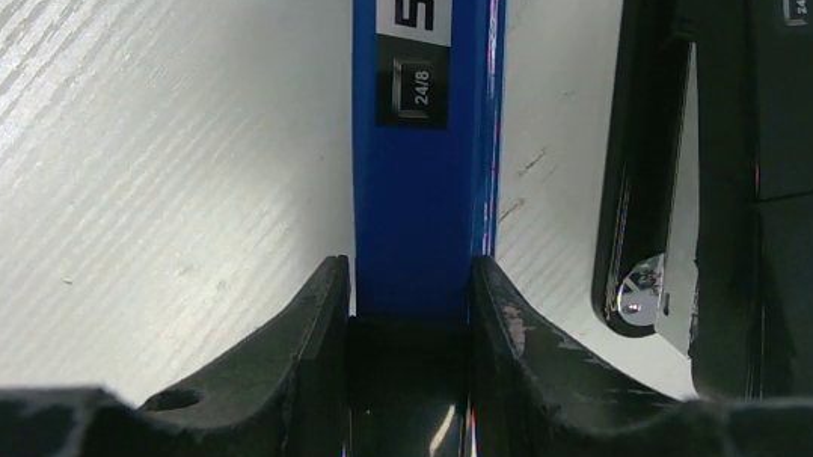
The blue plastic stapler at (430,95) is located 5 centimetres from the end effector's fingertips.
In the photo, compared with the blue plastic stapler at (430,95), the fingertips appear lower.
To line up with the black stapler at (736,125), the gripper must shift right.
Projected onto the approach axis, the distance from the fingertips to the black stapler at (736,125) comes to 3 centimetres.
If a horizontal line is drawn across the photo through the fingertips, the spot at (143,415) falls below it.
